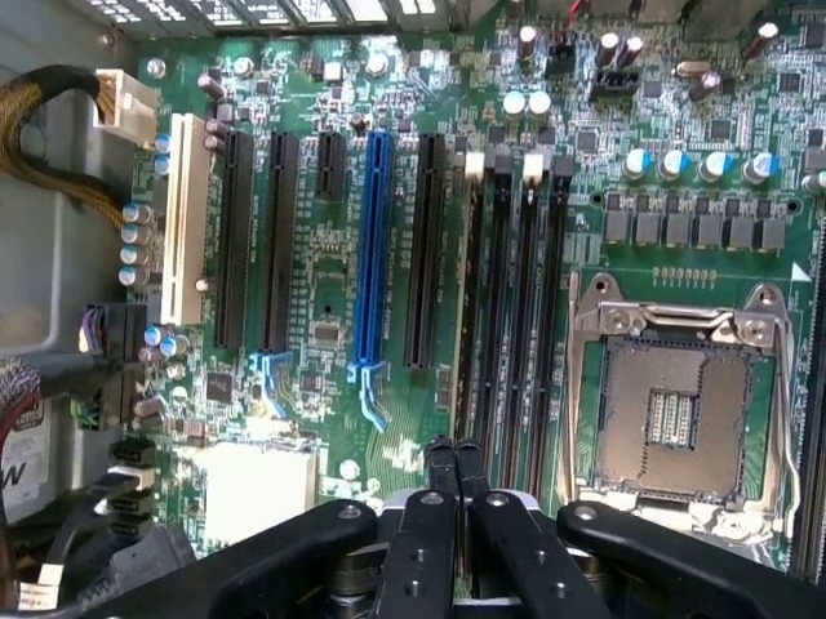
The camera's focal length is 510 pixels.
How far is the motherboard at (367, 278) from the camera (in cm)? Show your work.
Real span ≈ 26.9 cm
Edge pixels: (121, 272), (816, 289)
Span in pixels = sqrt((816 - 121)^2 + (289 - 272)^2) = 695 px
Distance = focal length * real span / span in pixels = 510 * 26.9 / 695 = 19.7 cm
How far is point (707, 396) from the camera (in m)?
0.181
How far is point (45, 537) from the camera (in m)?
0.224
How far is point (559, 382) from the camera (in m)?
0.191
